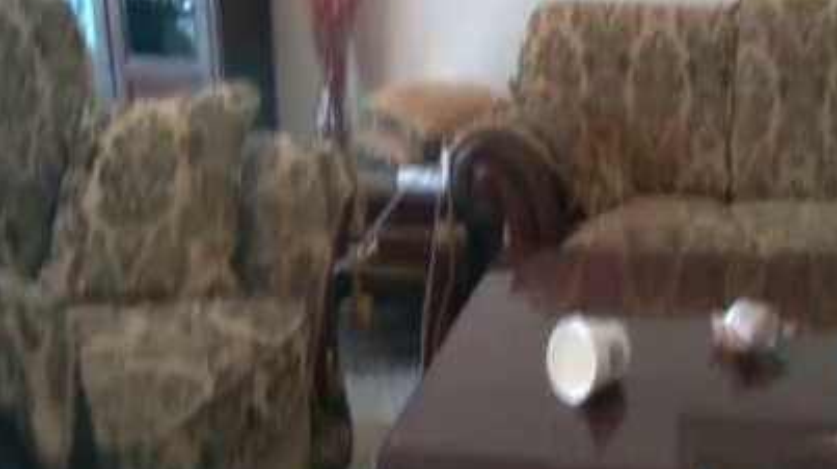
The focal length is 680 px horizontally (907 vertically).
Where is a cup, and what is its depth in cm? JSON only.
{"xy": [588, 360], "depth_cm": 81.3}
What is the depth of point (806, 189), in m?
2.237
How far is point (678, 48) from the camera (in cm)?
232.7
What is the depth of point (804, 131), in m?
2.244
